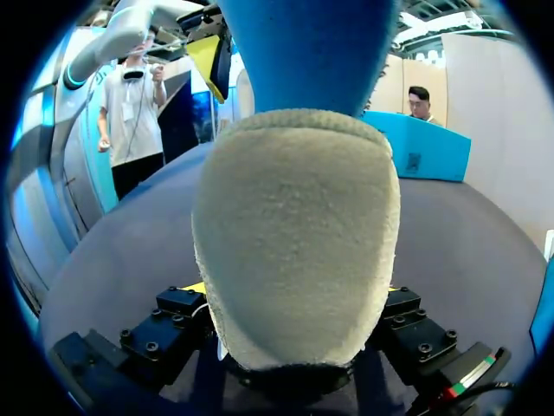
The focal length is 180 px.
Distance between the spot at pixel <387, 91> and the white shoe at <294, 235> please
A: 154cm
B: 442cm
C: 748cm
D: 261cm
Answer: D: 261cm
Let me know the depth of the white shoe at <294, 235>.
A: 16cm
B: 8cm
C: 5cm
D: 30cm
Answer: C: 5cm
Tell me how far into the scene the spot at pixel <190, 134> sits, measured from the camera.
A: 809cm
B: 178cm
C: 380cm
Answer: B: 178cm
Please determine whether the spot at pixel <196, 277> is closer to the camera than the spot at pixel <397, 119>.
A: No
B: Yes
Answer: B: Yes
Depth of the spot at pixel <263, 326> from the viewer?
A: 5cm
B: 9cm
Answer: A: 5cm
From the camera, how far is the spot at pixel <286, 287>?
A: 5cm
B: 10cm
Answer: A: 5cm
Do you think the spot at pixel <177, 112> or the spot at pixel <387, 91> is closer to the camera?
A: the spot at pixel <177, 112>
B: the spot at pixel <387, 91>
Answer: A: the spot at pixel <177, 112>
